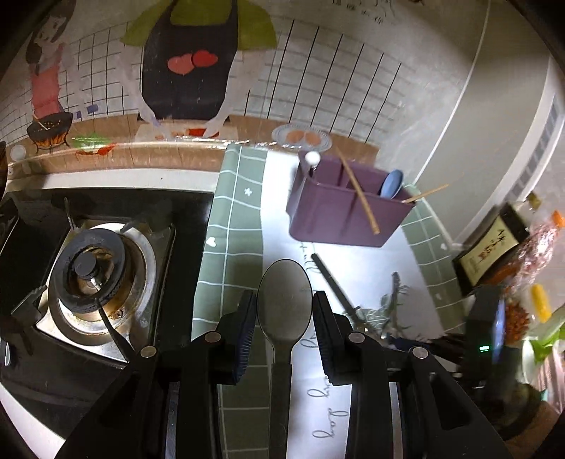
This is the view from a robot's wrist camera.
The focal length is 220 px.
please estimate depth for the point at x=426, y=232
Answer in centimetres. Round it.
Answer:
39 cm.
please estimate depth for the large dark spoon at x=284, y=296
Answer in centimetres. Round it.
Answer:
12 cm.
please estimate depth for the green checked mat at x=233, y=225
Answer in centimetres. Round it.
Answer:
31 cm.
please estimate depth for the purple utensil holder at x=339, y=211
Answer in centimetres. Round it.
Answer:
29 cm.
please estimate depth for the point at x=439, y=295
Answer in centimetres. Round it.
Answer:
32 cm.
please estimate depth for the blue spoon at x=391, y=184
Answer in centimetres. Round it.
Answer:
33 cm.
